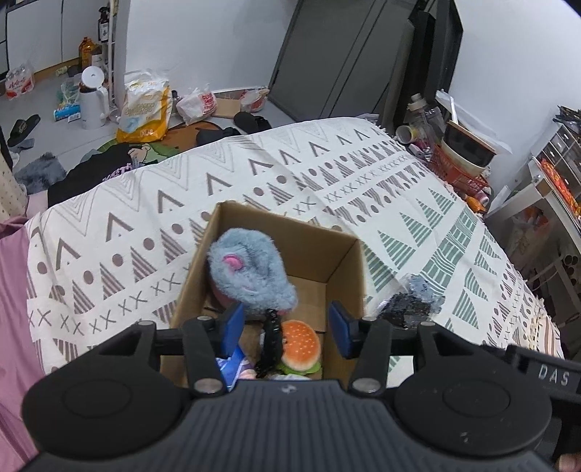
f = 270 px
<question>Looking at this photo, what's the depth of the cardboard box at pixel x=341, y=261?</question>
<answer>30.4 centimetres.</answer>
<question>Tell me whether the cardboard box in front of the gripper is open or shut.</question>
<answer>Open</answer>
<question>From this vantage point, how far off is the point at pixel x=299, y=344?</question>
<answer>25.1 centimetres.</answer>
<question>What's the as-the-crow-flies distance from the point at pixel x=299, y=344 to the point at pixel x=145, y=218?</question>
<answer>25.0 centimetres.</answer>
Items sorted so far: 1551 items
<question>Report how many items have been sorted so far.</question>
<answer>1551 items</answer>
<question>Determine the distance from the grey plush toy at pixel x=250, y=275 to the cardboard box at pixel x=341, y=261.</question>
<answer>10.9 centimetres.</answer>
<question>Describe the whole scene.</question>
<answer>A black gripper reaches over a surface covered with a white cloth patterned with triangles and dots. In front of it is a brown box holding a grey fuzzy item and several other small things, with a dark crumpled item lying to its right. Bags, dark cloth and other clutter can be seen in the background.</answer>
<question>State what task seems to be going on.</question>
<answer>The gripper seems to be picking items out of a box or putting them into it.</answer>
